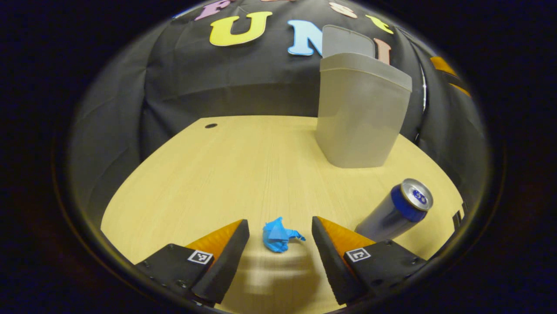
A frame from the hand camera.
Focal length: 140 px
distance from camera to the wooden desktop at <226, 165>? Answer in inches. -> Approximately 12.7 in.
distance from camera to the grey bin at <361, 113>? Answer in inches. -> Approximately 8.9 in.
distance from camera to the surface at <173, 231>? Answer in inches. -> Approximately 6.1 in.
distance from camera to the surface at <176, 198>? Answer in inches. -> Approximately 8.6 in.
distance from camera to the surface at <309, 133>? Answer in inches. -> Approximately 20.2 in.
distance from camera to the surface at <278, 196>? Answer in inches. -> Approximately 9.6 in.
